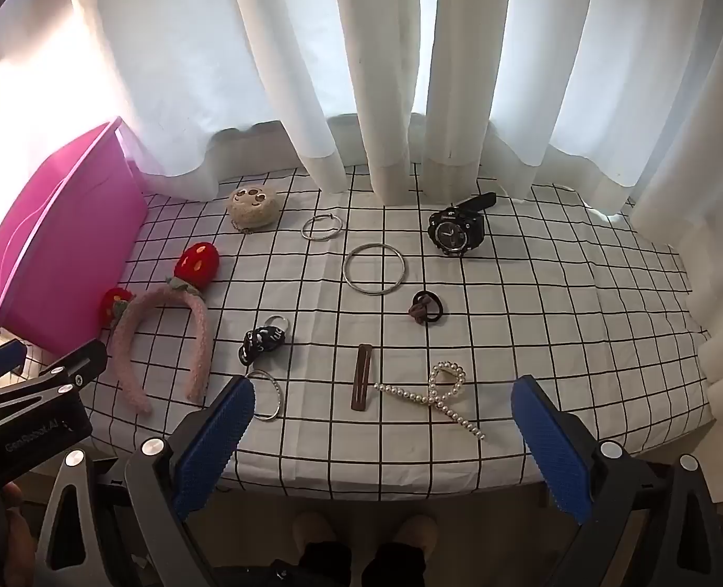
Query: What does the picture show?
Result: Hair accessories, bangles, a watch and other small items are spread on a table with a checked cloth in front of white curtains, with gripper jaws in the foreground.
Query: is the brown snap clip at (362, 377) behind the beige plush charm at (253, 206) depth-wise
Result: nope
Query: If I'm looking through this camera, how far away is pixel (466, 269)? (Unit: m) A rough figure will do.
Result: about 0.37 m
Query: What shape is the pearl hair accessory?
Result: It has a loop at one end with two straight tails spreading out from it.
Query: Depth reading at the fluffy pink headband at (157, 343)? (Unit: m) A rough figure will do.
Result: about 0.34 m
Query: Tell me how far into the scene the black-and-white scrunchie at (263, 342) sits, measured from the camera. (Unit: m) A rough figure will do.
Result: about 0.30 m
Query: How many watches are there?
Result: Just one
